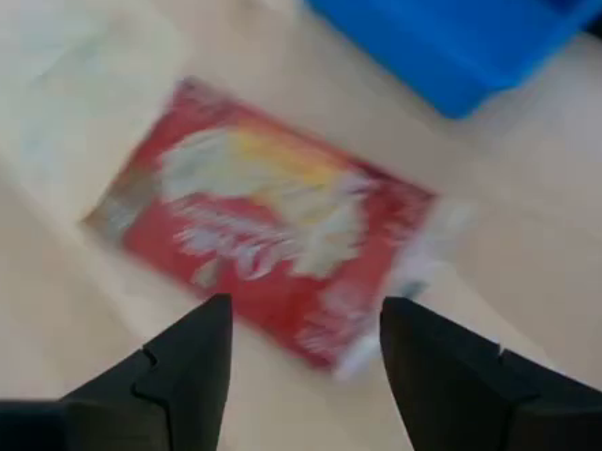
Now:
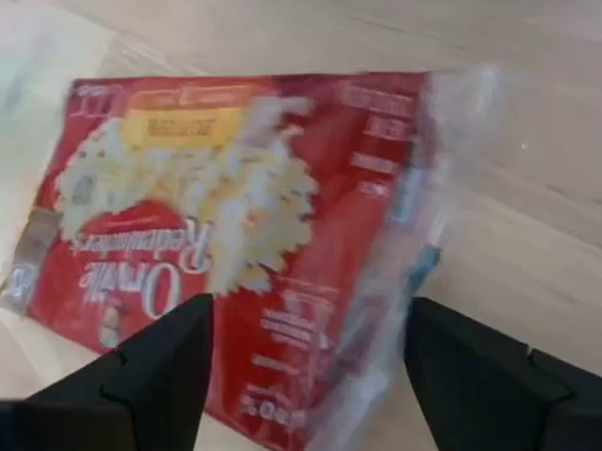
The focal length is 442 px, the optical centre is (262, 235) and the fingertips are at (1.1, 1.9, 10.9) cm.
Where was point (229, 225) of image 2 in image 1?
[314, 237]
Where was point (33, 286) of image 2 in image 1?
[128, 226]
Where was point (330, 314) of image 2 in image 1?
[362, 300]
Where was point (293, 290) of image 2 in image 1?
[341, 283]
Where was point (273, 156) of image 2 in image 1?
[344, 206]
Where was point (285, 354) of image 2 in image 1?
[328, 317]
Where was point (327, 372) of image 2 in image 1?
[353, 332]
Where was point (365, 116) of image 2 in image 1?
[401, 205]
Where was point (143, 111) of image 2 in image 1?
[253, 138]
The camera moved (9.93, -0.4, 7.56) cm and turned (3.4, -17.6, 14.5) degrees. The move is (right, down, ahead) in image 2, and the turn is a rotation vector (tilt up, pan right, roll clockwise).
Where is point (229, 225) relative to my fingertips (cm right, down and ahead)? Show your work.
Same point in image 1: (314, 237)
Lens distortion: small
Without the rotation = (314, 237) rotated by (-3.4, 17.6, -14.5) degrees = (462, 232)
Shift in x = 462 - 229 = 233 px
Pixels from centre = 462 - 262 = 200 px
Depth = (focal length * move right - pixels from centre * move ahead) / shift = (442 * 9.93 - 200 * 7.56) / 233 = (4389.06 - 1512) / 233 = 2877.06 / 233 = 12.3 cm
Right of the camera = (x - centre x) * depth / focal length = (229 - 262) * 12.3 / 442 = -0.9 cm
Down from the camera = (y - centre y) * depth / focal length = (225 - 235) * 12.3 / 442 = -0.3 cm
Offset = (right, down, depth) - fingertips = (-0.9, -0.3, 12.3) - (1.1, 1.9, 10.9) = (-2.0, -2.2, 1.4) cm
Between the fingers? no
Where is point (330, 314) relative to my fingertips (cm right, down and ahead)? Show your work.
Same point in image 1: (362, 300)
Lens distortion: small
Without the rotation = (362, 300) rotated by (-3.4, 17.6, -14.5) degrees = (541, 288)
Shift in x = 541 - 330 = 211 px
Pixels from centre = 541 - 262 = 279 px
Depth = (focal length * move right - pixels from centre * move ahead) / shift = (442 * 9.93 - 279 * 7.56) / 211 = (4389.06 - 2109.24) / 211 = 2279.82 / 211 = 10.8 cm
Right of the camera = (x - centre x) * depth / focal length = (330 - 262) * 10.8 / 442 = 1.7 cm
Down from the camera = (y - centre y) * depth / focal length = (314 - 235) * 10.8 / 442 = 1.9 cm
Offset = (right, down, depth) - fingertips = (1.7, 1.9, 10.8) - (1.1, 1.9, 10.9) = (0.6, 0.0, -0.1) cm
Between the fingers? yes
